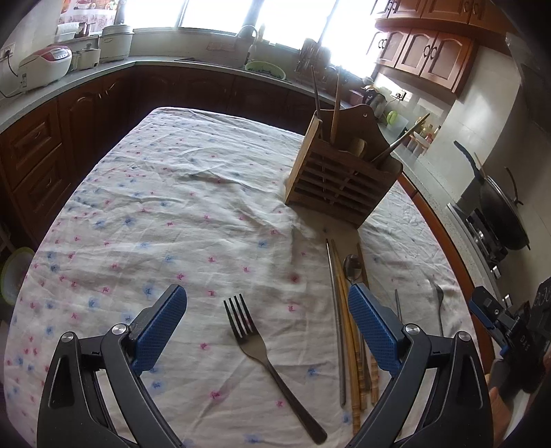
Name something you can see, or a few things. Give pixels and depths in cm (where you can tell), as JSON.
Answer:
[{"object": "wok", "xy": [503, 214]}, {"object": "metal fork", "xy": [262, 352], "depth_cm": 17.1}, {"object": "wooden utensil holder", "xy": [339, 183], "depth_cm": 29.4}, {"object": "floral tablecloth", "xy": [165, 214], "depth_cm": 24.4}, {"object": "spoon", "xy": [353, 267], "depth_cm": 26.3}, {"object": "rice cooker", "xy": [45, 67]}]

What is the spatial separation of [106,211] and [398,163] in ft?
1.36

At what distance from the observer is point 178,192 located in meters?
0.28

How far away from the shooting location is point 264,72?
1.27 meters

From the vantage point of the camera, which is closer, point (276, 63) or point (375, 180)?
point (375, 180)

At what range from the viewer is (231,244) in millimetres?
245

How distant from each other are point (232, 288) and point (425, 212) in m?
0.67

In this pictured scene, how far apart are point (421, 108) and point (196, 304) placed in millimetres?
1752

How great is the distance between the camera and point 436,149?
2.537 ft

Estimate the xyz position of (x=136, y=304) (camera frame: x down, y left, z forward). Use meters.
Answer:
(0.073, 0.120, 0.162)

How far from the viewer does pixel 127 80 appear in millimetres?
915

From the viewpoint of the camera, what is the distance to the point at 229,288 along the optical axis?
20.7 centimetres

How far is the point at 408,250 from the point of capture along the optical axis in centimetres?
35.9

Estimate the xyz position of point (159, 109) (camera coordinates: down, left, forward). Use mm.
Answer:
(-320, 289, 465)

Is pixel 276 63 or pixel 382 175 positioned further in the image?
pixel 276 63

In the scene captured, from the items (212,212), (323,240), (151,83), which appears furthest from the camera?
(151,83)

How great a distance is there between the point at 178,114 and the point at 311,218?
1.393 feet

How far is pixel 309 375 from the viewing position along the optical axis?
6.51 inches
